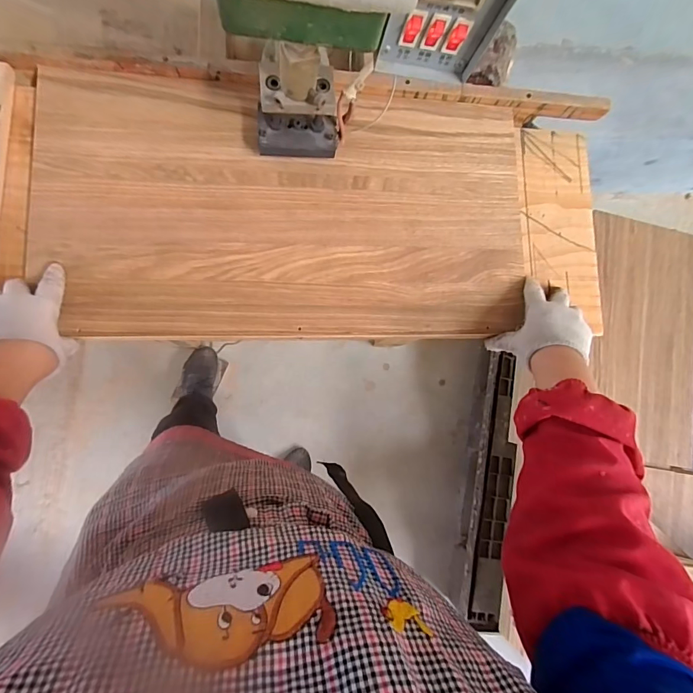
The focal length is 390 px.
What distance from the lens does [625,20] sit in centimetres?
121.0

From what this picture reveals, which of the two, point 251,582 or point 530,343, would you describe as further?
point 530,343

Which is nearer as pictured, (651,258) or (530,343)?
(530,343)

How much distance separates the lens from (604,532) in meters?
0.314

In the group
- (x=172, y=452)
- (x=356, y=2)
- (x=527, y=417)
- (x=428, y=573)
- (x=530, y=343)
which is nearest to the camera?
(x=356, y=2)

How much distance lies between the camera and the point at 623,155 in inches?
50.16

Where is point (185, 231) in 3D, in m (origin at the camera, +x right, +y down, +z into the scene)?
(-0.200, -0.143, 0.491)

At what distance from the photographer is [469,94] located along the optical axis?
0.561 metres

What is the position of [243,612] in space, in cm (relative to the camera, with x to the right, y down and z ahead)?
(-5.7, 14.7, 21.9)

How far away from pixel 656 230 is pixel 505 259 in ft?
2.593

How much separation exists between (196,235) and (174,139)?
4.99 inches

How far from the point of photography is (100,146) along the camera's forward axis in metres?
0.483

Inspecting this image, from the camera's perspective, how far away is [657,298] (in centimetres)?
103.5

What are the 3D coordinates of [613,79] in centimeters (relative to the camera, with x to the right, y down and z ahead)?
(81.3, -81.3, 120.2)

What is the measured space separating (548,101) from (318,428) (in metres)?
1.037

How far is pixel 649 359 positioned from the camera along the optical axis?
1019 mm

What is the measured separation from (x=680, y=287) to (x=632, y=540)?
104.3cm

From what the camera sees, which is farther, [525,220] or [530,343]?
[525,220]

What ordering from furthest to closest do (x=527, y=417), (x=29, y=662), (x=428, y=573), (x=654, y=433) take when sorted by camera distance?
(x=428, y=573) > (x=654, y=433) > (x=527, y=417) > (x=29, y=662)

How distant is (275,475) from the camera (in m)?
0.439

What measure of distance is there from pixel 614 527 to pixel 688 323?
1.014m

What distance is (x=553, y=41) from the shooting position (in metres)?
1.202

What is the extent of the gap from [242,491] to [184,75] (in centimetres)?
51.1
